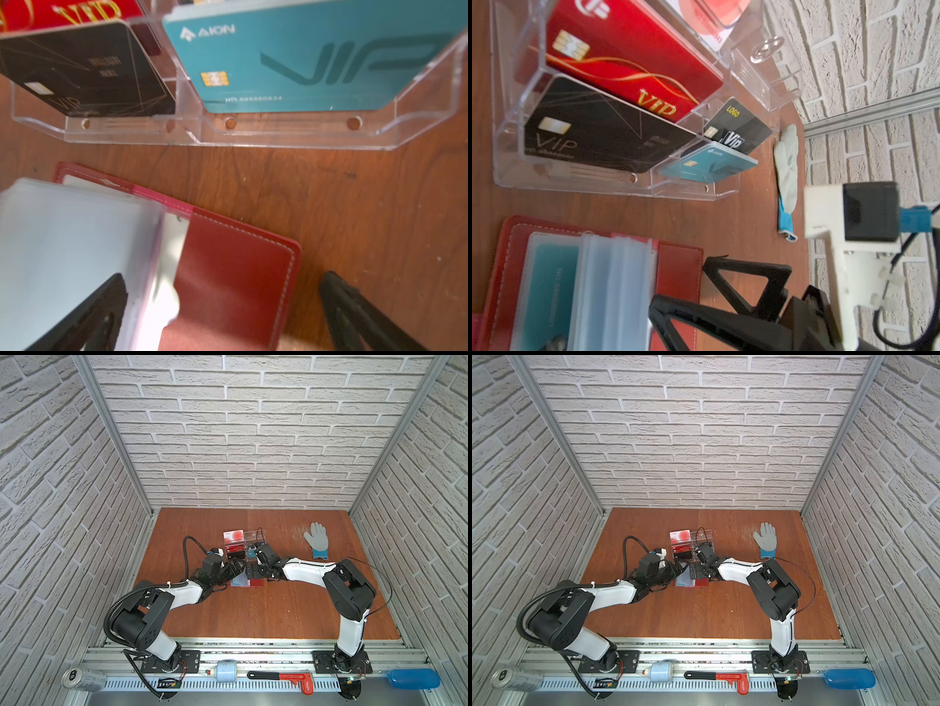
the teal credit card located at <552, 282> left-right relation to gripper ... left
the card holder located at <679, 267> distance from fingertips ... 4.5 inches
distance camera to the teal credit card located at <552, 282> ... 4.9 inches
